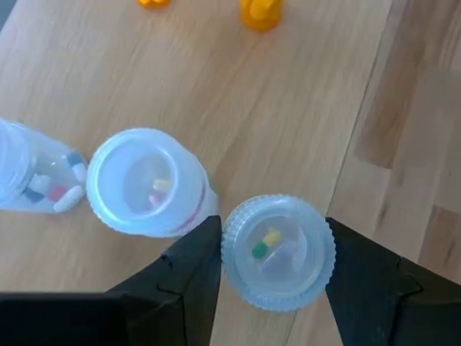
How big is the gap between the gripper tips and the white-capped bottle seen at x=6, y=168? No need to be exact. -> 9 cm
